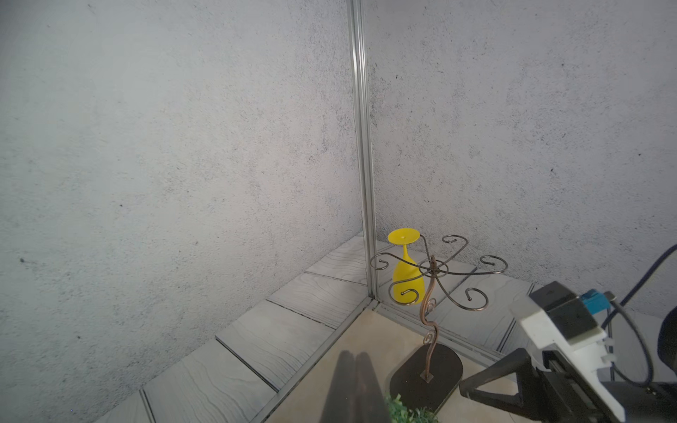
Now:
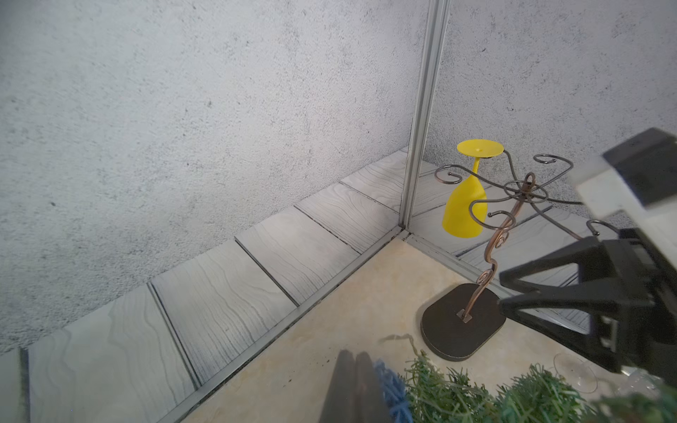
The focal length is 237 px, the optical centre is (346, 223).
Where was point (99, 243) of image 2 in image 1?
[106, 361]
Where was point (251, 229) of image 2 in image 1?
[230, 326]
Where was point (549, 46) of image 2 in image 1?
[437, 162]
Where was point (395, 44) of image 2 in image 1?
[335, 169]
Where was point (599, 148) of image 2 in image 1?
[490, 224]
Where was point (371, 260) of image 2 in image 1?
[344, 335]
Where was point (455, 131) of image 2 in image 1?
[394, 217]
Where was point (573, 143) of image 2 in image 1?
[473, 222]
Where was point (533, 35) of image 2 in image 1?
[425, 156]
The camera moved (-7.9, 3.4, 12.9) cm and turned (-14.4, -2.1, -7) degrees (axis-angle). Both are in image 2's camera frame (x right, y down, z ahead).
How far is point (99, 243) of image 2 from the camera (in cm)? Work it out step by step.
Match in image 1: (106, 361)
Lens distortion: small, but non-square pixels can throw off triangulation
Depth ~ 28.2 cm
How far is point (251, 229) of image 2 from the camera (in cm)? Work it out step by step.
Match in image 1: (230, 326)
Lens distortion: small, but non-square pixels can throw off triangulation
Depth ~ 42.9 cm
